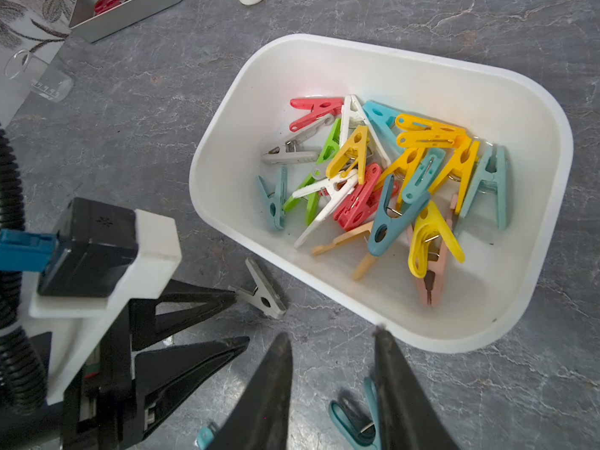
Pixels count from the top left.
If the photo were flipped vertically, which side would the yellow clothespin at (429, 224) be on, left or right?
right
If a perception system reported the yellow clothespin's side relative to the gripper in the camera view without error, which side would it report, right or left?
right
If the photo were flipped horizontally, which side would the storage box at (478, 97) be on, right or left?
left
